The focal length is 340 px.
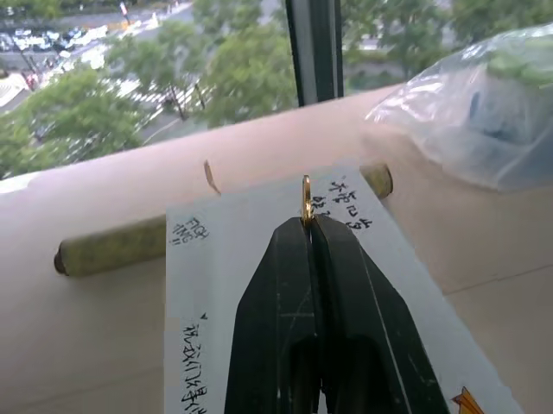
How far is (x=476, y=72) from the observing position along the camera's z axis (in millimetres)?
364

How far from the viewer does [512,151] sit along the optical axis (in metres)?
0.330

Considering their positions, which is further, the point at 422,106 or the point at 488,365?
the point at 422,106

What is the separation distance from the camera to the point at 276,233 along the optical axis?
84 millimetres

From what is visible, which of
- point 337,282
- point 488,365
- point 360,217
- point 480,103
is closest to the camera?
point 337,282

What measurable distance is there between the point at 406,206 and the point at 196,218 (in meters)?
0.279

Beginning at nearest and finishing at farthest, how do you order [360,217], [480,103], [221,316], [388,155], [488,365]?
[488,365] → [221,316] → [360,217] → [480,103] → [388,155]

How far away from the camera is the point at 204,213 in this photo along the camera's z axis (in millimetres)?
181

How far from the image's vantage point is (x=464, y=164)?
35.0cm

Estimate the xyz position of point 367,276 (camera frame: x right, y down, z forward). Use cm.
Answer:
(1.8, 1.4, 6.8)

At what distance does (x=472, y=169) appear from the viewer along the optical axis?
35.1 cm

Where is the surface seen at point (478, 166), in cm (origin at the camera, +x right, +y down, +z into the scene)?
(20.4, -4.3, 34.7)

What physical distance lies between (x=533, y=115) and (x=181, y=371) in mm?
370

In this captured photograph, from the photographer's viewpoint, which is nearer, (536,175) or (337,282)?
(337,282)

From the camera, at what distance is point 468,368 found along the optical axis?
9.7 centimetres

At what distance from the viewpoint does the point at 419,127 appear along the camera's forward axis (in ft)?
1.293

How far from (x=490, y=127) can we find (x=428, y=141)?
6.1 centimetres

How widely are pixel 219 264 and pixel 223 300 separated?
0.79 inches

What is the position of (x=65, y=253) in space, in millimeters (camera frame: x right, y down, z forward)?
(-227, 48, 360)

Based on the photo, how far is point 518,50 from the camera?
33.7 centimetres

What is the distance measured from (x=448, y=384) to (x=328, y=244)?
2.29 inches

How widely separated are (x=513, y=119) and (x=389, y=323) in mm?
356
